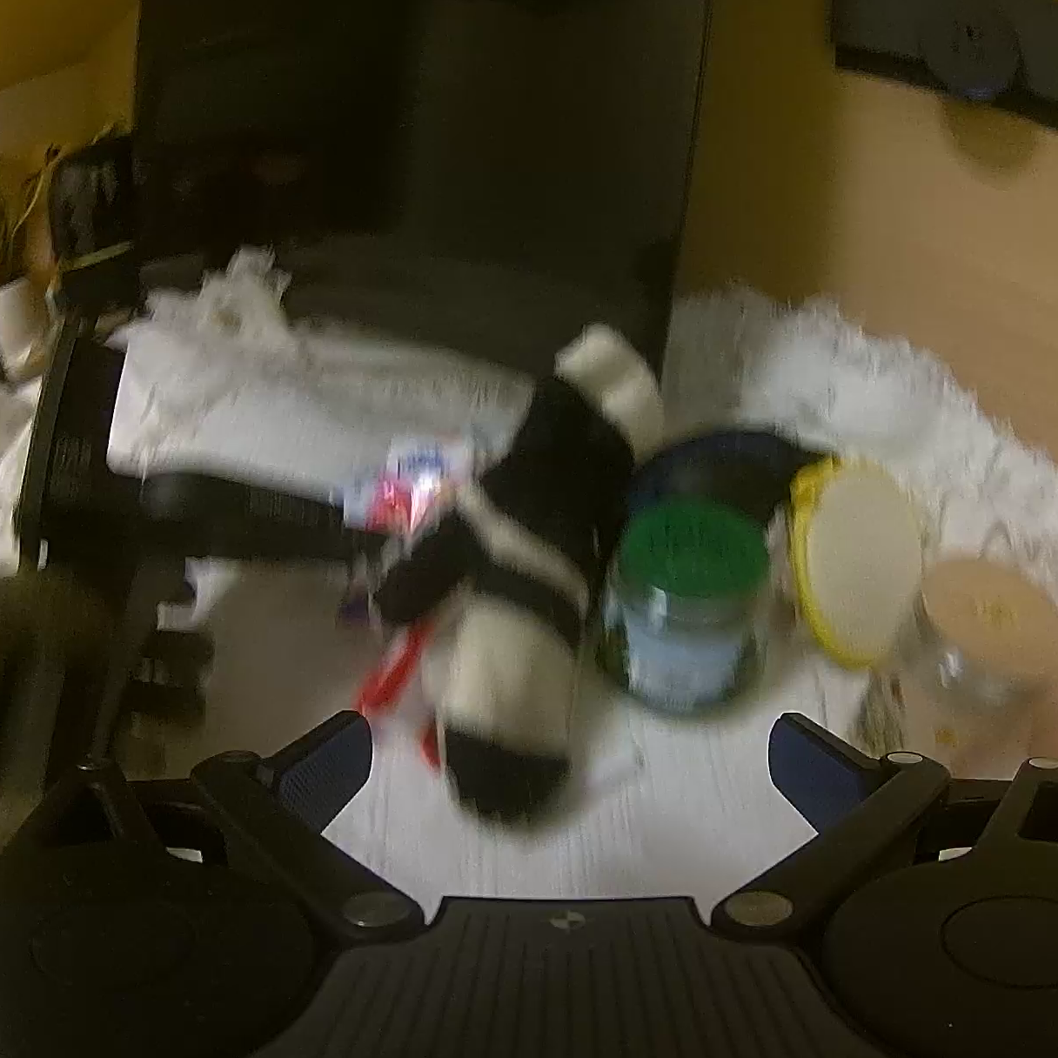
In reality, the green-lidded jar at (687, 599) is 71 mm wide.
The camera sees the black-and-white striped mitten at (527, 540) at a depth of 254 mm.
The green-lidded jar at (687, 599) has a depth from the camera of 255 mm.
